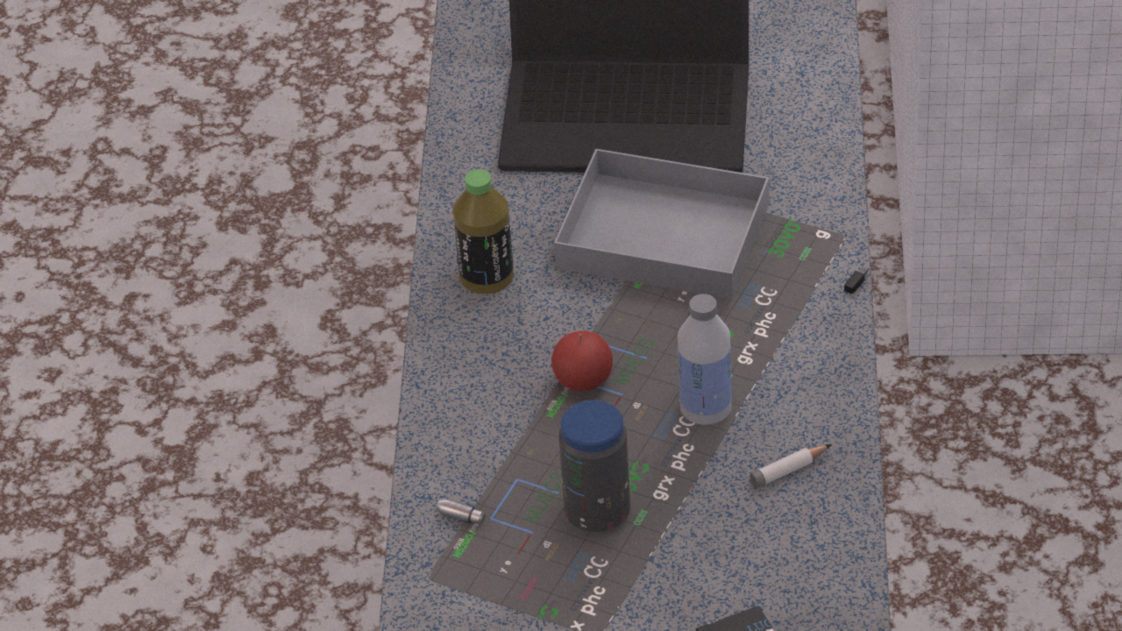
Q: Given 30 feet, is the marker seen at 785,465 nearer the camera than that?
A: yes
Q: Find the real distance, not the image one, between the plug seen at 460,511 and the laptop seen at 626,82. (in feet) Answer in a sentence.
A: Measured point to point, the plug seen at 460,511 and the laptop seen at 626,82 are 2.5 feet apart.
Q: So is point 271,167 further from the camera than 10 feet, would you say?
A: yes
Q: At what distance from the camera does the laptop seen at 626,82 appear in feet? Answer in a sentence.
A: Judging by eye, the laptop seen at 626,82 is 13.3 feet from the camera.
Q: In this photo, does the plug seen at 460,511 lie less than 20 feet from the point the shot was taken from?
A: yes
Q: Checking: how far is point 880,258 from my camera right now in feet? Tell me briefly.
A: Looking through the camera, point 880,258 is about 16.3 feet away.
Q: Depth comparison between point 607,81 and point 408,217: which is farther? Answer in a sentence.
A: Out of point 607,81 and point 408,217, the one further from the camera is point 408,217.
